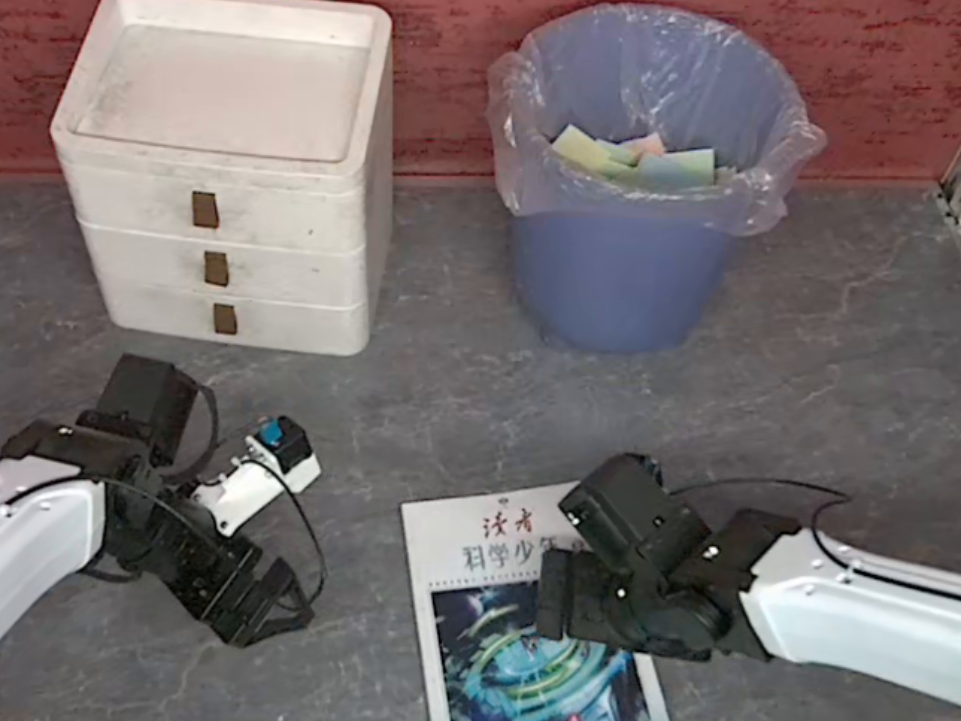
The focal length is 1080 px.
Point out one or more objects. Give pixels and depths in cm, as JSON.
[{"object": "white three-drawer storage box", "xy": [226, 153], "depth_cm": 91.6}, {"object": "blue trash bin", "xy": [620, 269], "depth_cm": 98.3}, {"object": "discarded sticky notes pile", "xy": [640, 157], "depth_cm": 106.6}, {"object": "clear plastic bin liner", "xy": [618, 109], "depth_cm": 106.3}]
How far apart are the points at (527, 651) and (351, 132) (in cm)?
45.6
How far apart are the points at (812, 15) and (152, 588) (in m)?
0.842
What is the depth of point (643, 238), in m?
0.924
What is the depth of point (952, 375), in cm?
107.7
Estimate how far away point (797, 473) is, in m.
1.004
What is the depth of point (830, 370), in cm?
108.1
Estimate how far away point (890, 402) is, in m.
1.053
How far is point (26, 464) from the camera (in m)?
0.615
